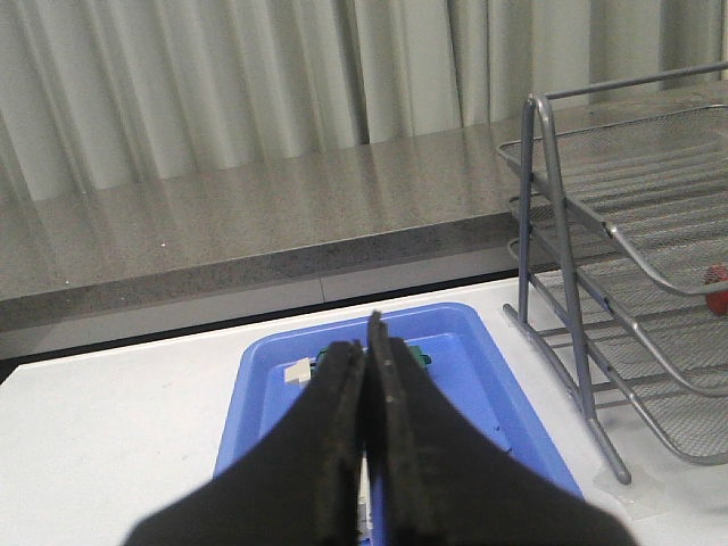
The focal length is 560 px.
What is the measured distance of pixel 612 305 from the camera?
39.0cm

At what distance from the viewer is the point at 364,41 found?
4.135 feet

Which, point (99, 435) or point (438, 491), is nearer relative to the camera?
point (438, 491)

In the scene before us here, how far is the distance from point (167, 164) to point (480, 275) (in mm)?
856

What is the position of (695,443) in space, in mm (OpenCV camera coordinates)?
(246, 145, 418)

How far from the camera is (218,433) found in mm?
541

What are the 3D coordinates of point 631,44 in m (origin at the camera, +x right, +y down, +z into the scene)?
(0.626, -0.475, 1.319)

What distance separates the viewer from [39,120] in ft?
4.005

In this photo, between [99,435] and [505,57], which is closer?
[99,435]

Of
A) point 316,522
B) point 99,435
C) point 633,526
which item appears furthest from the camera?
point 99,435

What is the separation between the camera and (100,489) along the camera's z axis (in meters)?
0.498

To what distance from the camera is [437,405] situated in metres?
0.089

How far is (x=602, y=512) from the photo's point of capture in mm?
65

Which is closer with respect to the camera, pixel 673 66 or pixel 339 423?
pixel 339 423

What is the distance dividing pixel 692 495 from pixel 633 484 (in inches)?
1.49

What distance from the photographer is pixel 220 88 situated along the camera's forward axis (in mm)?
1263

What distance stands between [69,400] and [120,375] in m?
0.058

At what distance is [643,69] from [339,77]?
2.347ft

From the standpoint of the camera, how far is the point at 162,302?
73.0 cm

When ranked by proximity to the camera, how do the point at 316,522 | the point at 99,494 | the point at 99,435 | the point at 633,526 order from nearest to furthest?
the point at 316,522
the point at 633,526
the point at 99,494
the point at 99,435

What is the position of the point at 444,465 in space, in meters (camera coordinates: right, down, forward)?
(0.010, 0.028, 0.072)

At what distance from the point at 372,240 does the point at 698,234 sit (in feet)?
1.274

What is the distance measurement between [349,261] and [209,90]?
0.726m
